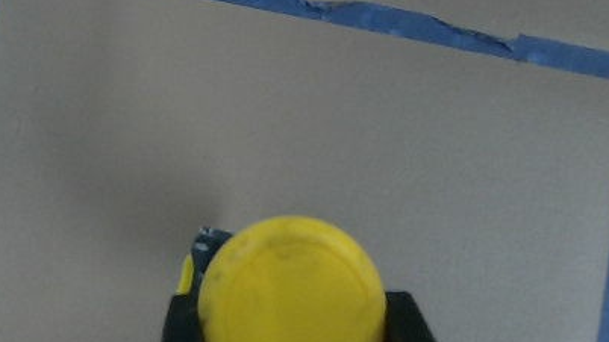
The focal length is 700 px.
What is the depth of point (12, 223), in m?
0.24
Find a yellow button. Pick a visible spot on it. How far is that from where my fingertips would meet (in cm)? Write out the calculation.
Where the fingertips would meet: pixel (289, 336), depth ≈ 16.0 cm
Yellow button: pixel (290, 301), depth ≈ 14.2 cm
Forward = object depth − fingertip depth = 14.2 − 16.0 = -1.8 cm
Right of the fingertips ≈ -0.1 cm
Down from the fingertips ≈ -1.3 cm
Straight-line distance = √(forward² + right² + down²) = √((-1.8)² + (-0.1)² + (-1.3)²) = 2.2 cm
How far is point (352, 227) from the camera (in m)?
0.24
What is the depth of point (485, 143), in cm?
24.9
